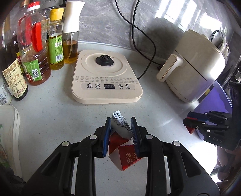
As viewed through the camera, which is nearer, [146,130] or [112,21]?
[146,130]

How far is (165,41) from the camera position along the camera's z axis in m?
0.329

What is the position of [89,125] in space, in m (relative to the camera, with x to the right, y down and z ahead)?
(-0.059, 0.055, 0.165)

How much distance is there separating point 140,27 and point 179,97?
0.995ft

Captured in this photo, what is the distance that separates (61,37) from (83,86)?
16.1 cm

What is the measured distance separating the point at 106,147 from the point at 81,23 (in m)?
0.354

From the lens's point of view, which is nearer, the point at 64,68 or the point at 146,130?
the point at 146,130

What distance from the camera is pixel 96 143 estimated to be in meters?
0.071

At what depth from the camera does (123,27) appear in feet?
0.881

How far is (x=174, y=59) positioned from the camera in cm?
23.7

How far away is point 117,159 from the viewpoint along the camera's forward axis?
3.57 inches

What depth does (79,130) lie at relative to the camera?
15.2cm

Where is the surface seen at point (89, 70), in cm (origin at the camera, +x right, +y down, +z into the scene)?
(-7.9, -6.8, 22.3)

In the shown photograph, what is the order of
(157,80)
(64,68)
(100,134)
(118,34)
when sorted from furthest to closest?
(157,80), (118,34), (64,68), (100,134)

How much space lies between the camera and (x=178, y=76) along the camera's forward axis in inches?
10.97

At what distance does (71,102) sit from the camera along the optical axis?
0.182 meters

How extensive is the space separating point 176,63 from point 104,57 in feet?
0.730
